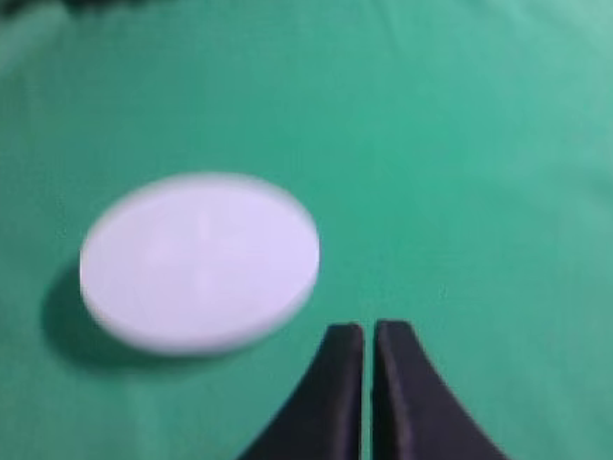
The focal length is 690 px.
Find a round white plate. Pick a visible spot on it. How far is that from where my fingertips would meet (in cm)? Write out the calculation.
Where the fingertips would meet: at (371, 375), depth ≈ 12.0 cm
Round white plate: at (200, 262), depth ≈ 35.4 cm
Forward = object depth - fingertip depth = 35.4 - 12.0 = 23.4 cm
Right of the fingertips ≈ -8.3 cm
Down from the fingertips ≈ 0.4 cm
Distance = √(forward² + right² + down²) = √(23.4² + (-8.3)² + 0.4²) = 24.8 cm
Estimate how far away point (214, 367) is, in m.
0.307
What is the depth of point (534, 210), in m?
0.377
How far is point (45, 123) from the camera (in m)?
0.495
